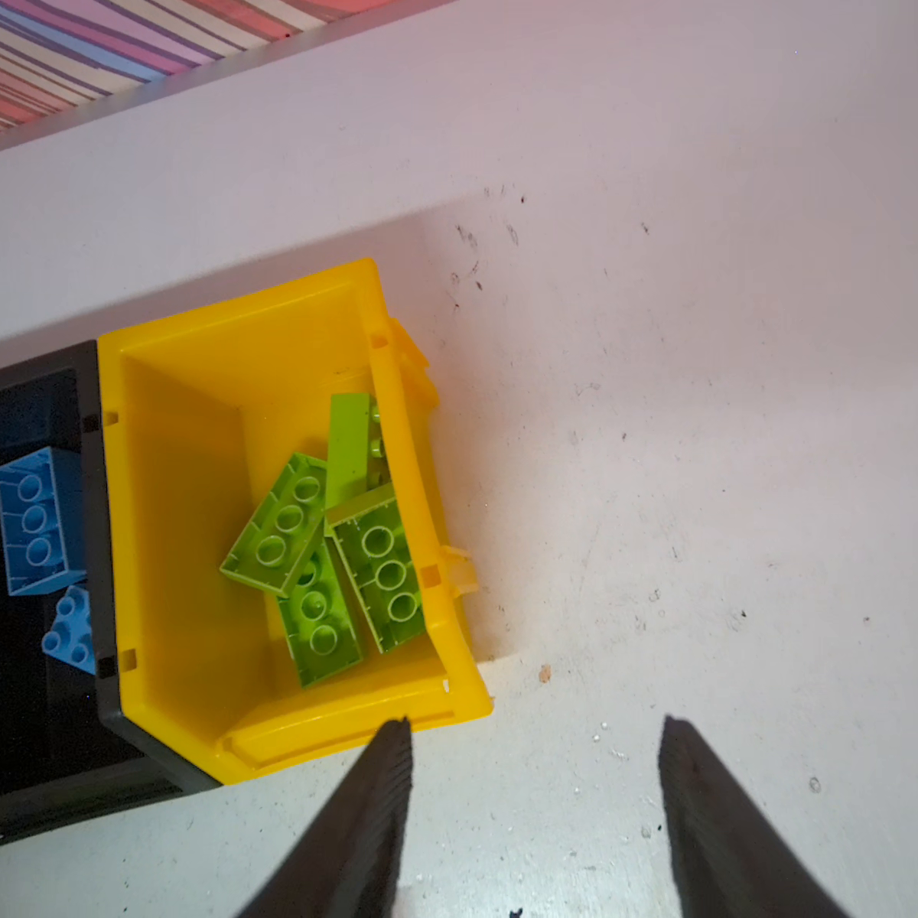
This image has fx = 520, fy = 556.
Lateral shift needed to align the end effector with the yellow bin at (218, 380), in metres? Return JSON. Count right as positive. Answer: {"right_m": -0.146}
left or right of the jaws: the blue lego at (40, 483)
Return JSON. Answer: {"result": "left"}
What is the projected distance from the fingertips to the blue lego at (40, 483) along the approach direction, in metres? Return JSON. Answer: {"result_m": 0.171}
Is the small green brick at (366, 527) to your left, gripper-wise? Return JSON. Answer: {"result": true}
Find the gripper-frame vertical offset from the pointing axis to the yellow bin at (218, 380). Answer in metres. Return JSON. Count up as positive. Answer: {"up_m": 0.006}
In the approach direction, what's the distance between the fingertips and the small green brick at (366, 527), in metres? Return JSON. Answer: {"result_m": 0.127}
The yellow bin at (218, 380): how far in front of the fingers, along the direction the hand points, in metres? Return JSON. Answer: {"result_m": 0.177}
